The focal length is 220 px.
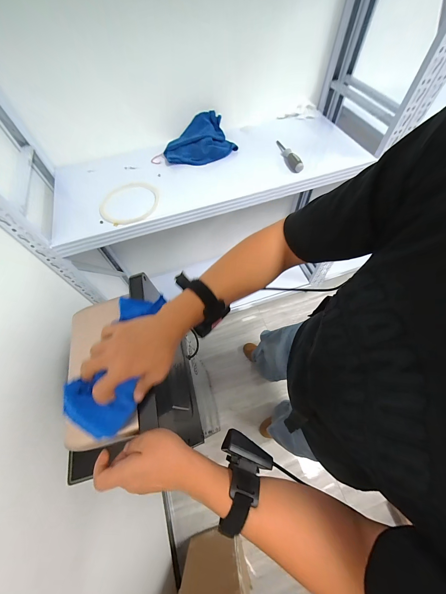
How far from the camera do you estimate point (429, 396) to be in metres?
0.187

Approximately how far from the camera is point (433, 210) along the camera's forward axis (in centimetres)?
18.8

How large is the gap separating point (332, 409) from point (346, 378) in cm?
5.5

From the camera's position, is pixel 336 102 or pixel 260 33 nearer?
pixel 260 33

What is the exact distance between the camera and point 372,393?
0.241 meters

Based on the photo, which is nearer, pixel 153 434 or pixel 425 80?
pixel 153 434

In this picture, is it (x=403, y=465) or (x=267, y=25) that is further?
(x=267, y=25)

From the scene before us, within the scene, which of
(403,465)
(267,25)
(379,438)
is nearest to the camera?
(403,465)

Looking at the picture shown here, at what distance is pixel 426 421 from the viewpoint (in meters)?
0.184

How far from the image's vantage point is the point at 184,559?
0.871m

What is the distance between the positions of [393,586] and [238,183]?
1.089 m

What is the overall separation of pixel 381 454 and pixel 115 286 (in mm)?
1357

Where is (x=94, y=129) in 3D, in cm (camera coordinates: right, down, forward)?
(-54.0, -70.3, 94.3)

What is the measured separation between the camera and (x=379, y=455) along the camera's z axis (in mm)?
224

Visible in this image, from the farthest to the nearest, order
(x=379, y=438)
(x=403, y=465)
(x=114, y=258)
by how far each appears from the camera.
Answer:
(x=114, y=258) → (x=379, y=438) → (x=403, y=465)

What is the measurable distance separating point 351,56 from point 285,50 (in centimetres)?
29.6

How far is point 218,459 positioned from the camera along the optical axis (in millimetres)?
1067

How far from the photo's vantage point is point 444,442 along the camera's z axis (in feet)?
0.561

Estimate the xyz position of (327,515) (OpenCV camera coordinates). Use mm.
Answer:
(119, 249, 255)

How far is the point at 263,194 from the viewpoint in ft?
2.423

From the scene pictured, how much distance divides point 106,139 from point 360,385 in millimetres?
1295

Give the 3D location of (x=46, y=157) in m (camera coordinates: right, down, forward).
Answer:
(-0.620, -0.491, 0.787)

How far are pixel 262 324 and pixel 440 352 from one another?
1.280 metres
